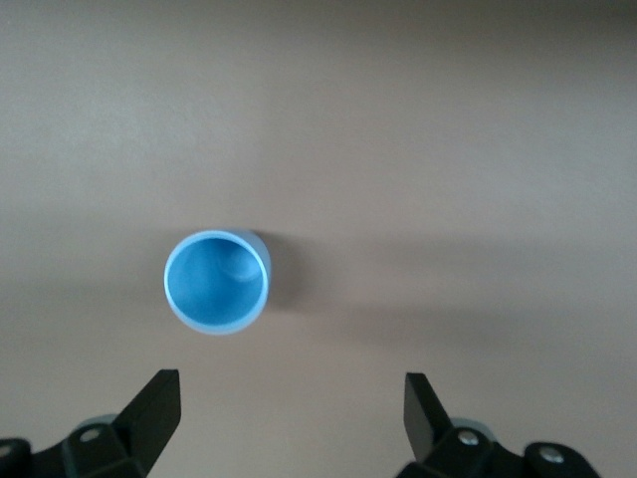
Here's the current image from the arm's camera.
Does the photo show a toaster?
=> no
